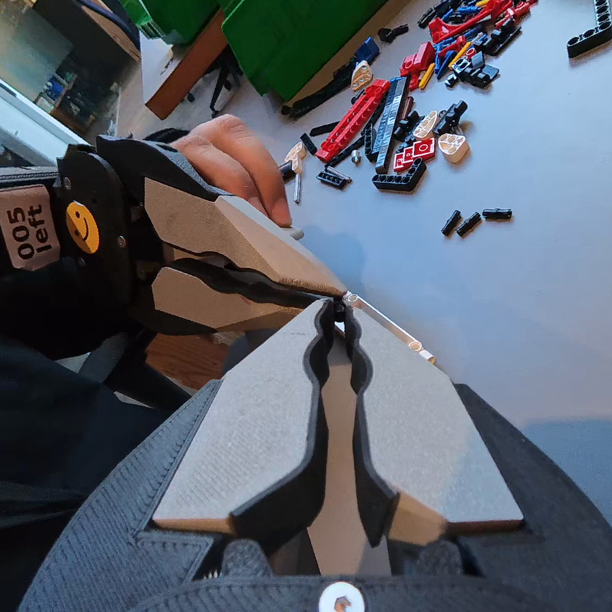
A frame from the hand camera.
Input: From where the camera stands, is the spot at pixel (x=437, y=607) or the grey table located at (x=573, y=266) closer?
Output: The spot at pixel (x=437, y=607).
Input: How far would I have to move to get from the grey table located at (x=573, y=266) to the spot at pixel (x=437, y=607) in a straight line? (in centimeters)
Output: 18.9 cm.
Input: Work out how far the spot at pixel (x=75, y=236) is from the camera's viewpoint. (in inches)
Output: 8.5 in.
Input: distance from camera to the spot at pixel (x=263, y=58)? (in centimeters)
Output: 47.2 cm.
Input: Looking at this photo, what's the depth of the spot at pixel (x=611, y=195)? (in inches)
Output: 7.3 in.
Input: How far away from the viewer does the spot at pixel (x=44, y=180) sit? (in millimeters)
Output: 209 mm.
